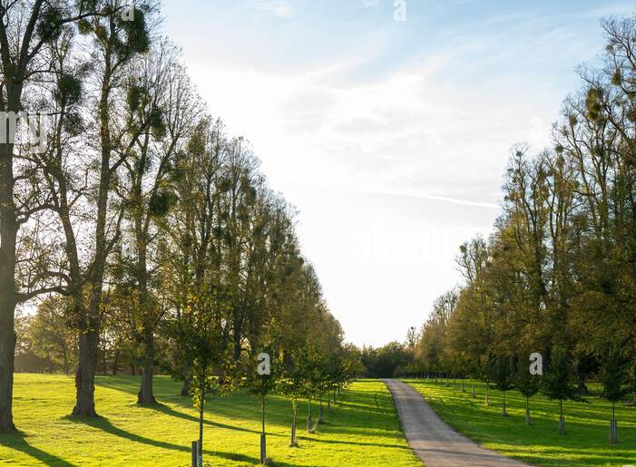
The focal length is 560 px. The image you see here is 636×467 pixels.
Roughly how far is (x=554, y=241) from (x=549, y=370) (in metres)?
20.0

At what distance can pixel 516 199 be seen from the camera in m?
44.8

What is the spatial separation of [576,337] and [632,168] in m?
11.8

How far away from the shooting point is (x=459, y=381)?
7056 centimetres

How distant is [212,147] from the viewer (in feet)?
126

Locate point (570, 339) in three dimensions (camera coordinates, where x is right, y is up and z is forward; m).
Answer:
(17.76, -7.44, 36.77)

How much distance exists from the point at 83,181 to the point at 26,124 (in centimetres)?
273

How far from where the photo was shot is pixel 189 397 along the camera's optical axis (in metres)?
38.1

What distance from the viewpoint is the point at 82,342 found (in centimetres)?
2687

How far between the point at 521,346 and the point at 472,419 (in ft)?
35.6

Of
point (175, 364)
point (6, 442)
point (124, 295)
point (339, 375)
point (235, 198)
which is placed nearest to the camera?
point (175, 364)

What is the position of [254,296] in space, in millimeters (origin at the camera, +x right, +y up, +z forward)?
(-4113, -4447, 38943)

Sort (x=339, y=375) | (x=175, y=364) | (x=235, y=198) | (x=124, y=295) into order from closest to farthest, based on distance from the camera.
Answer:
(x=175, y=364) < (x=124, y=295) < (x=339, y=375) < (x=235, y=198)

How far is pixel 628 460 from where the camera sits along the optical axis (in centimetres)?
1535

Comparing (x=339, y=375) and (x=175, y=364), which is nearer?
(x=175, y=364)

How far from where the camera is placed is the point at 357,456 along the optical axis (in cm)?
1723

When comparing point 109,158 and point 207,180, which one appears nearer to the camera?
point 109,158

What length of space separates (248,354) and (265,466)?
4.51 metres

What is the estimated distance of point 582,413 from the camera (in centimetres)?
3253

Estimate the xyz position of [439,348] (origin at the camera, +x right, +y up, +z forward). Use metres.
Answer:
(16.65, -15.73, 73.50)

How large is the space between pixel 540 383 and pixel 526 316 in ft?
46.3

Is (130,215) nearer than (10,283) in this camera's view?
No

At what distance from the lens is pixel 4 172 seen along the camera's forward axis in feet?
71.5
